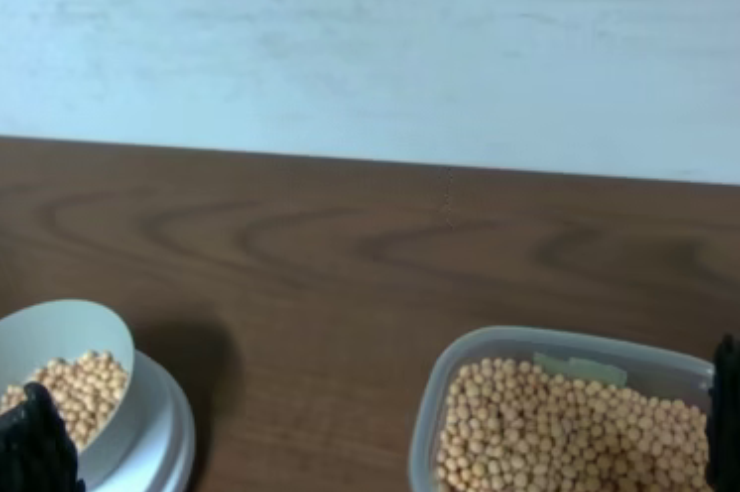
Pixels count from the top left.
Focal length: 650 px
how far left or right do the fingers have to go to be in line with the bowl at 62,328
Answer in a sentence.
=> It comes to 19.0 centimetres to the left.
Project the fingertip-to-bowl at 62,328 vector onto the approach axis: how long is it? Tell me briefly.
=> Looks like 25.5 centimetres.
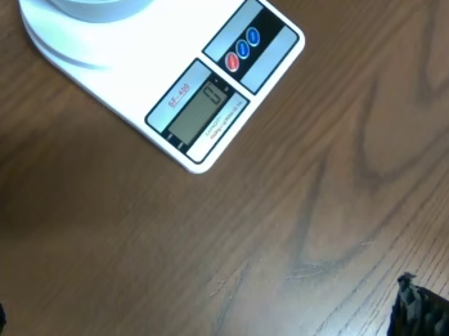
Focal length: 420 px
how far left or right do the fingers have to go to be in line with the scale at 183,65
Answer in a sentence.
=> It comes to 1.3 centimetres to the left.
Project the fingertip-to-scale vector onto the approach axis: how long is it? Tell me briefly.
=> Looks like 25.9 centimetres.
